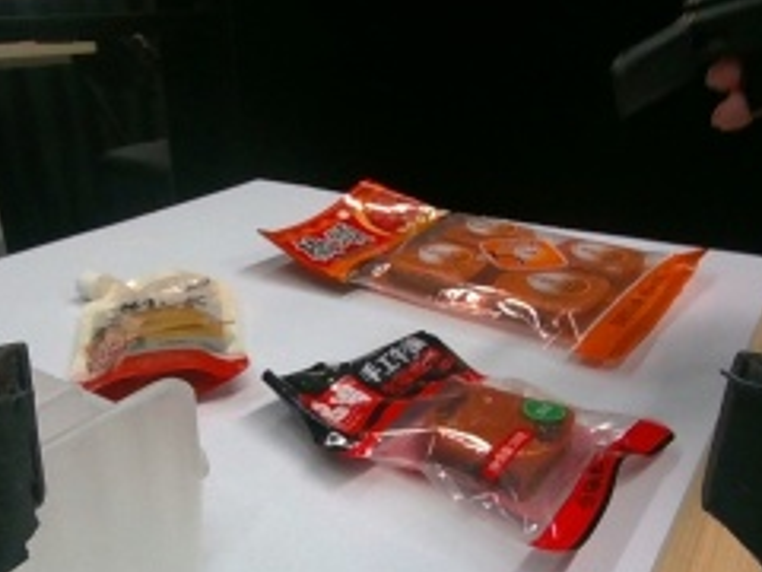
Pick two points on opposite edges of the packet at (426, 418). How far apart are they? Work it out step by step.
Physical size ≈ 14.6 cm
Opposite edges: (303, 371), (611, 490)
Size in the image = √((611 - 303)² + (490 - 371)²) = 330 px
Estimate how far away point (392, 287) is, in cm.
45.9
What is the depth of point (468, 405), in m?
0.292
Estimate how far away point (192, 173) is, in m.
1.629
